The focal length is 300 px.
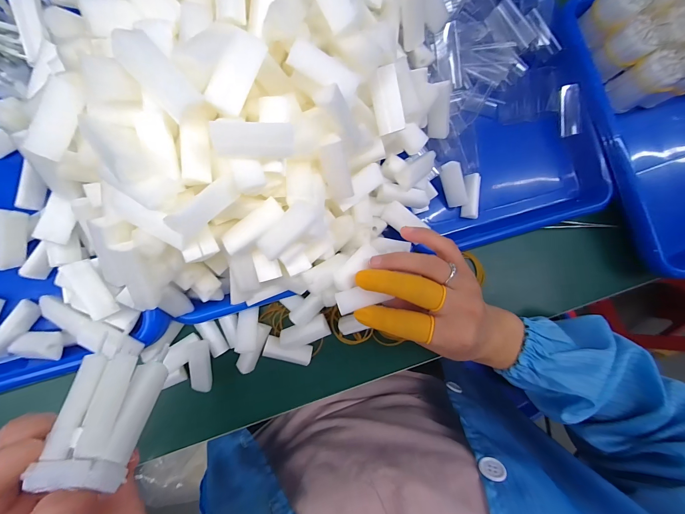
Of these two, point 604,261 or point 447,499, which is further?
point 604,261

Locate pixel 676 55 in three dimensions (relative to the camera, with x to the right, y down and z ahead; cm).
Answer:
(33.8, -20.4, 30.3)

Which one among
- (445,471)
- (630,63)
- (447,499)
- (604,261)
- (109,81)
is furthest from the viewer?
(604,261)

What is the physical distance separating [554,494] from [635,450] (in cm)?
9.3

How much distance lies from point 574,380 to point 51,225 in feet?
1.39

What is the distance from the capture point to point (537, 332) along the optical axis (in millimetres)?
274

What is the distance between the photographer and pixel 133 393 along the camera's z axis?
0.15 m

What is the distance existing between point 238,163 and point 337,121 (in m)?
0.07

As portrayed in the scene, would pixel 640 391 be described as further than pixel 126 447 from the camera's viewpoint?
Yes

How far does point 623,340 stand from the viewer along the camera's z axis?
281 mm

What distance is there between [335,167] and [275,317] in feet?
0.55

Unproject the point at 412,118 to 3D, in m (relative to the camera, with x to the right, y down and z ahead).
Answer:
(0.057, -0.113, 0.244)

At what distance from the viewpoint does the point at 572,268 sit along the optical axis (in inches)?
17.28

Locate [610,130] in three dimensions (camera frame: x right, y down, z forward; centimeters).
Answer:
(30.0, -14.2, 33.5)

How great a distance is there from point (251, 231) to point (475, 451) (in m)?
0.27

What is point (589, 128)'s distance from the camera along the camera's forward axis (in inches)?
13.67

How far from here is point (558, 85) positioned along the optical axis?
0.35m

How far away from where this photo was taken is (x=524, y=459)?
0.877 ft

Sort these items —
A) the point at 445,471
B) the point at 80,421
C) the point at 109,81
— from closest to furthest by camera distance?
the point at 80,421 < the point at 109,81 < the point at 445,471

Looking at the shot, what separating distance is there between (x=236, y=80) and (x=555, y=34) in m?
0.38

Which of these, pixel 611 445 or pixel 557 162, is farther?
pixel 557 162

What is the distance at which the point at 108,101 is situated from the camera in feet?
0.55

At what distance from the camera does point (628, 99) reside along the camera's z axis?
338mm
